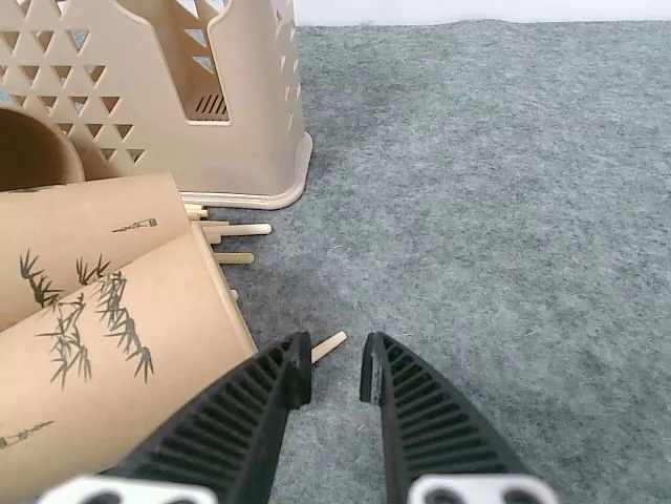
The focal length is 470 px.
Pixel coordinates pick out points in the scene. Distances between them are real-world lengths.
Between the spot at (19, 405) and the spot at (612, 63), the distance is 40.9 cm.
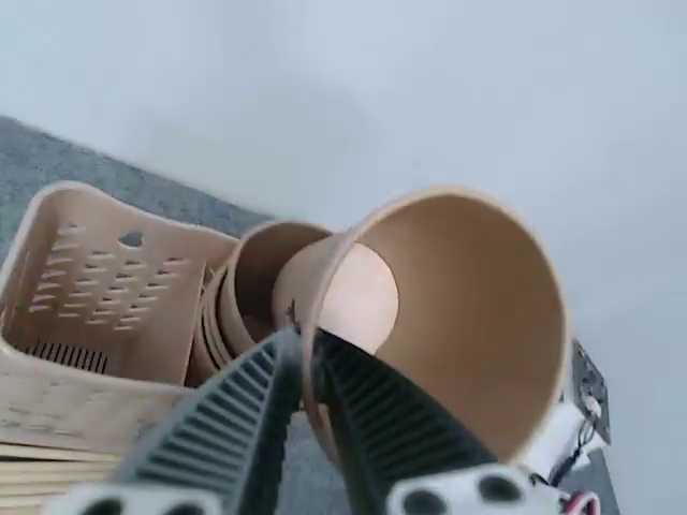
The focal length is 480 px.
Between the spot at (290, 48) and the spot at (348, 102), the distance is 6.1 cm.
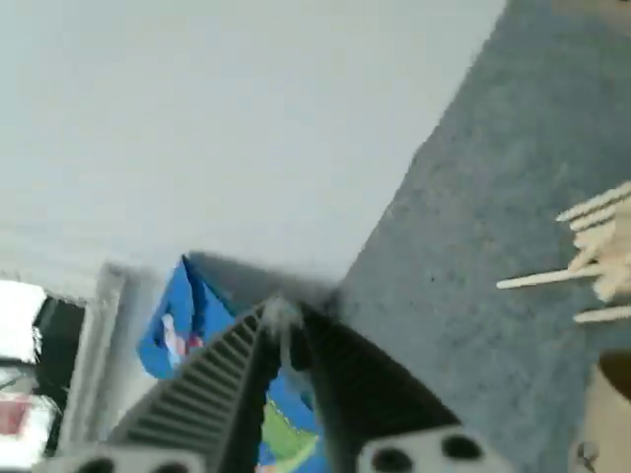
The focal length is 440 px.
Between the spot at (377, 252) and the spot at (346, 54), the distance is 22.1 cm.
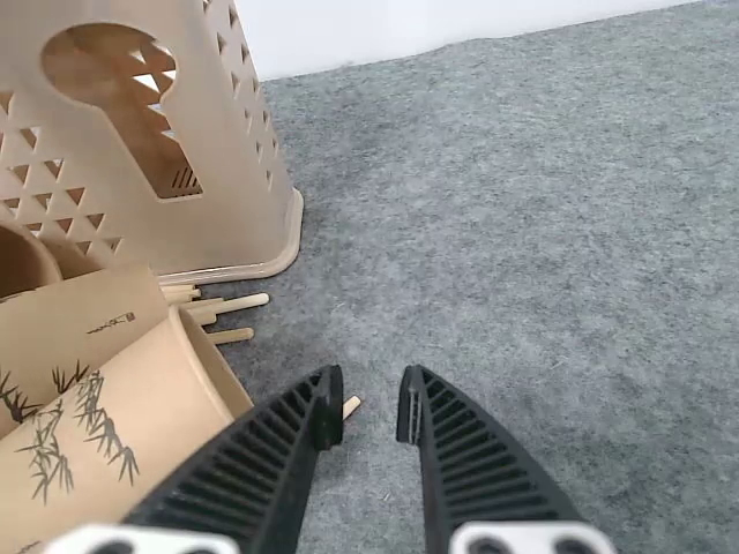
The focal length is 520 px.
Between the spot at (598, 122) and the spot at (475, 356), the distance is 18.6 cm.
